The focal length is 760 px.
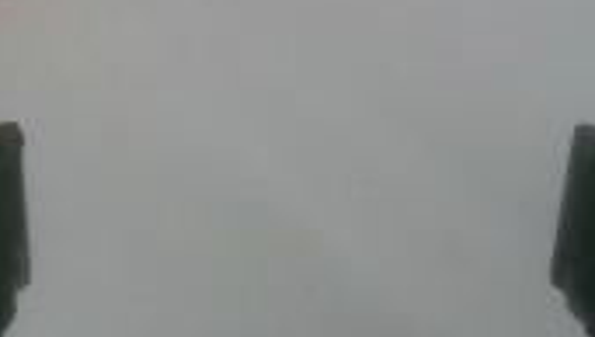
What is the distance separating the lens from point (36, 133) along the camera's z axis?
23.8 cm

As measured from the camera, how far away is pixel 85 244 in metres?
0.218

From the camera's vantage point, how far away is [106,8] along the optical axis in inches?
10.69

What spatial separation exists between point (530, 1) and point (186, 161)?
0.143m

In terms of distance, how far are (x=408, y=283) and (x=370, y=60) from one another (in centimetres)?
8.3

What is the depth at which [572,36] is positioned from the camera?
10.85 inches

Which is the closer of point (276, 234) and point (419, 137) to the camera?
point (276, 234)

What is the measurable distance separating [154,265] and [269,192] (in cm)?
4.1

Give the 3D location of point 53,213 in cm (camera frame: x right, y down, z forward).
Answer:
(-7.3, 1.4, 22.3)

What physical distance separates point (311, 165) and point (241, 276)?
44 mm

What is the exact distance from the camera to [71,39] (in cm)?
26.2

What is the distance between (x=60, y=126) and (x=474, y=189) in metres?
0.132

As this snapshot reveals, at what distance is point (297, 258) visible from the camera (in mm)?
221

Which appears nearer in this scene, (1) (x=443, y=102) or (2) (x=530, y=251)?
(2) (x=530, y=251)

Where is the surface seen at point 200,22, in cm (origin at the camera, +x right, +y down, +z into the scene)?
(-3.6, -5.3, 27.0)

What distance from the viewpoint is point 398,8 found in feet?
0.916

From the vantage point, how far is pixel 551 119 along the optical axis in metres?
0.255

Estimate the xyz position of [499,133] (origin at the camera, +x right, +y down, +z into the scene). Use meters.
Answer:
(0.064, -0.012, 0.250)

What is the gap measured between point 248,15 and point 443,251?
0.110 meters

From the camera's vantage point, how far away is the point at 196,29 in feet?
0.879
